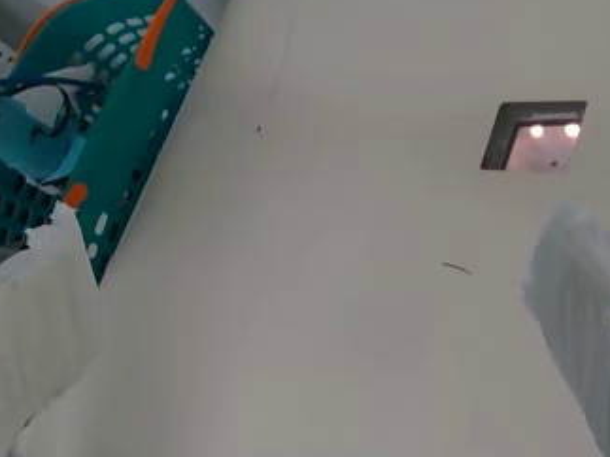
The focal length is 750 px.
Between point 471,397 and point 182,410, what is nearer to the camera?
point 471,397

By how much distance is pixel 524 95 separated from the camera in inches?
19.12

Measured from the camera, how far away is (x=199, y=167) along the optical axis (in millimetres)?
683

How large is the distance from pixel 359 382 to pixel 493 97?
21.2 centimetres

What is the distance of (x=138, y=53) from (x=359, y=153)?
0.898ft

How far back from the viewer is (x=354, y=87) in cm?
59.5

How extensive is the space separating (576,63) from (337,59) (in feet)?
0.71

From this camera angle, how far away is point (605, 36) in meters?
0.47

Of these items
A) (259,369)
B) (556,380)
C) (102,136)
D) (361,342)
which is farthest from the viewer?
(102,136)

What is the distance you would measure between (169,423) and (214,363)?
0.190 ft

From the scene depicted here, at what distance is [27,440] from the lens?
2.197 feet

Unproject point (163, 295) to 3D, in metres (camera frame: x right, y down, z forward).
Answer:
(-0.119, 0.057, 0.637)

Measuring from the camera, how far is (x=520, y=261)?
0.44 m

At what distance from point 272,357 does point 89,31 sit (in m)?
0.58

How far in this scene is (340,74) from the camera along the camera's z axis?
61.2 centimetres

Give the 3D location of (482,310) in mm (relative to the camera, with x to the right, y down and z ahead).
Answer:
(107, 49, 437)

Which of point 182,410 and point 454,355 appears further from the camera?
point 182,410

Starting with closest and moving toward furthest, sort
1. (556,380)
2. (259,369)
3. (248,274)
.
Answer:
(556,380) → (259,369) → (248,274)

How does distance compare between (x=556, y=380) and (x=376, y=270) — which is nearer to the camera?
(x=556, y=380)

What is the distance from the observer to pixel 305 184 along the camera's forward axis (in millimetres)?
584

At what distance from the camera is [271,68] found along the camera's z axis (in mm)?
678

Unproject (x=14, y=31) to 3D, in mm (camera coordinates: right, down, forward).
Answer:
(-541, -367, 1439)

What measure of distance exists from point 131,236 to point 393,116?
0.942 ft
